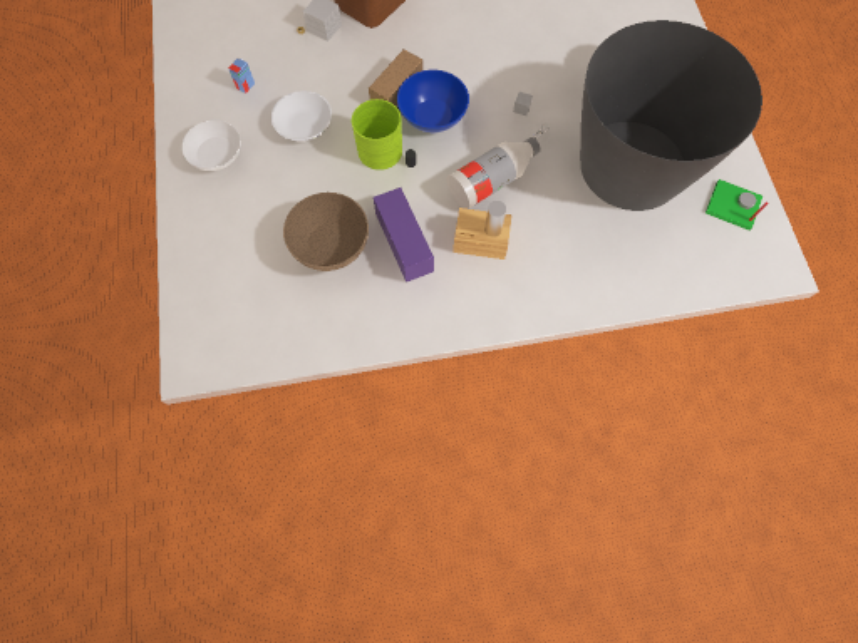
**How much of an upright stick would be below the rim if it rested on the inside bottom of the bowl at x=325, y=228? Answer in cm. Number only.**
5

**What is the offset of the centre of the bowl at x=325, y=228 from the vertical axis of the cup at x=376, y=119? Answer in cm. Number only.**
20

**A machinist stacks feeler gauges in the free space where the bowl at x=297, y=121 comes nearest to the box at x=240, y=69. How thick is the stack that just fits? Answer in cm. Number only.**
8

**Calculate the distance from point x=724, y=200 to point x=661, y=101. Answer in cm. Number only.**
20

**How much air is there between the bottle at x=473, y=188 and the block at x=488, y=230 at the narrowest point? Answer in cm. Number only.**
1

